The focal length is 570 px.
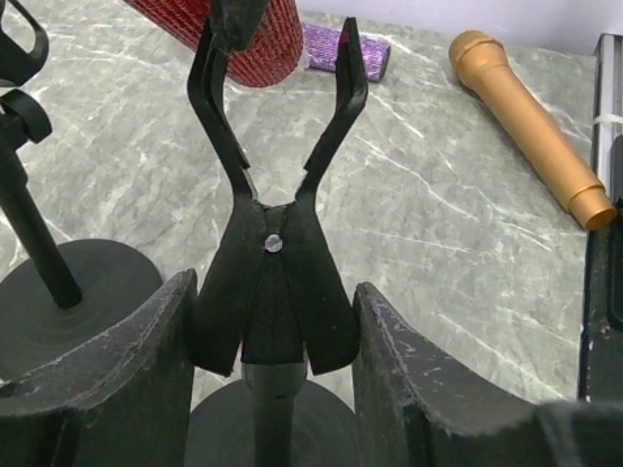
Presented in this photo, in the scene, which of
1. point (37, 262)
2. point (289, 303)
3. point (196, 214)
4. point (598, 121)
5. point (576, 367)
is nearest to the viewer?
point (289, 303)

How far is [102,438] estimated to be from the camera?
7.4cm

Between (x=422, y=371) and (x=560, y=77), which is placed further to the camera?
(x=560, y=77)

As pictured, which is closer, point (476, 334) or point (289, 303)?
point (289, 303)

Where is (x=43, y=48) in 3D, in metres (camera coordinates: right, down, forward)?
(-0.137, -0.094, 0.283)

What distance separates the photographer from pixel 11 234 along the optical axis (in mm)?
419

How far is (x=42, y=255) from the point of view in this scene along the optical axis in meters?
0.317

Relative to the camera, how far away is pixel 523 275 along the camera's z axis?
388mm

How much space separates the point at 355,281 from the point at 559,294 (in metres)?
0.136

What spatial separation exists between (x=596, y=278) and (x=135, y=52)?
19.29 inches

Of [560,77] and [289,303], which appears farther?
[560,77]

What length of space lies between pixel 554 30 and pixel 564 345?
0.414m

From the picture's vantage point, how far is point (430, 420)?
68 mm

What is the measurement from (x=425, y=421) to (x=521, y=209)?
0.391 m

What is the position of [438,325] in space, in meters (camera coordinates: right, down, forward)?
(0.081, 0.059, 0.362)

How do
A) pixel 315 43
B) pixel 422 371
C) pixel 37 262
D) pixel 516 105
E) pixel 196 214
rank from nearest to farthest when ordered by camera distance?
pixel 422 371
pixel 37 262
pixel 196 214
pixel 516 105
pixel 315 43

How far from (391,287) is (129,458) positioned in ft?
1.006

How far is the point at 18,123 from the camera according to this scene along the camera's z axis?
274 mm

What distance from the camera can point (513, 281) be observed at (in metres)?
0.386

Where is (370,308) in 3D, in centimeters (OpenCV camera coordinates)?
(1.3, 1.7, 12.5)

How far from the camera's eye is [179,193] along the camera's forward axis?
0.447 meters

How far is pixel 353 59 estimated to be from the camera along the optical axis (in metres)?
0.134

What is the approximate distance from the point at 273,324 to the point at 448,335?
0.254 metres
